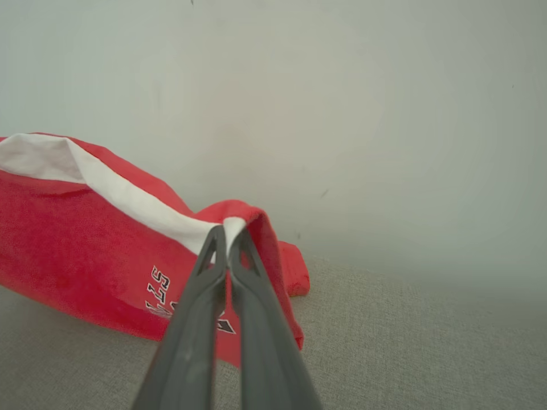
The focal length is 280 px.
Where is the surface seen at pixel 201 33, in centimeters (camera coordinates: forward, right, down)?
(34.4, -9.1, -22.1)

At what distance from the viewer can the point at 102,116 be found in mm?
468

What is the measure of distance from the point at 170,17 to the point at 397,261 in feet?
1.534

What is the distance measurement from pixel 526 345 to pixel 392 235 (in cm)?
19.0

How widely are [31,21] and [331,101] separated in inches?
20.39

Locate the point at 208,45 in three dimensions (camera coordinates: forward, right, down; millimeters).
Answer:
(349, -84, -208)

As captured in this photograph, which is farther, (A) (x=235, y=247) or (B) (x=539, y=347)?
(B) (x=539, y=347)

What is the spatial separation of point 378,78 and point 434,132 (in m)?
0.087

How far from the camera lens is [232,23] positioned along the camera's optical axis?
327 millimetres

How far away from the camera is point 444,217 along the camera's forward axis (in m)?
0.380

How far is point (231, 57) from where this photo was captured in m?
0.349

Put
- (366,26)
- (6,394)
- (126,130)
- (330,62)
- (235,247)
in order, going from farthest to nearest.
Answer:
1. (126,130)
2. (330,62)
3. (366,26)
4. (6,394)
5. (235,247)

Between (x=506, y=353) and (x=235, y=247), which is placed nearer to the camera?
(x=235, y=247)

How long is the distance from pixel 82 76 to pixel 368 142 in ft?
1.550

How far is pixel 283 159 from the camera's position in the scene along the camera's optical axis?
1.332 ft

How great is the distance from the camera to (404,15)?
28.1 cm

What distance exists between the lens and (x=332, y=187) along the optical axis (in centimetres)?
40.7

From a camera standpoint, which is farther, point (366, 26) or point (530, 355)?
point (366, 26)

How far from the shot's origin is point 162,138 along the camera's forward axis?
1.483ft

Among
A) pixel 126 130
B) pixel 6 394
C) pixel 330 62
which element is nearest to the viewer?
pixel 6 394

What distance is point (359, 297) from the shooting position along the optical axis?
0.281 metres

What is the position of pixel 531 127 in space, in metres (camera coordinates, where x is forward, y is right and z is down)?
(0.299, 0.257, -0.077)

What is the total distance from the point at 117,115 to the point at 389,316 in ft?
1.625
